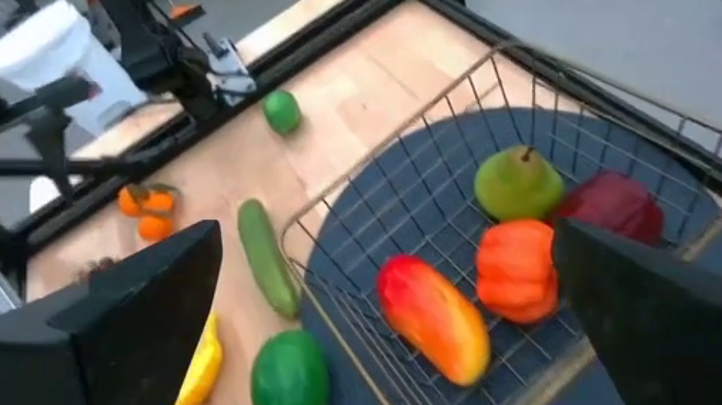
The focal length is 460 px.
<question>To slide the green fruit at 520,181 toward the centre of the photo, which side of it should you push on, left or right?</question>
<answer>right</answer>
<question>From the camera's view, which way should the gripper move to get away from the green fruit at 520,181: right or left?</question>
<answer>left</answer>
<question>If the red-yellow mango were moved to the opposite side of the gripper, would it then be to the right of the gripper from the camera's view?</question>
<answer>no</answer>
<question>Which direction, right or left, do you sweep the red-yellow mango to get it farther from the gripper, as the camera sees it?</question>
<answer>right</answer>
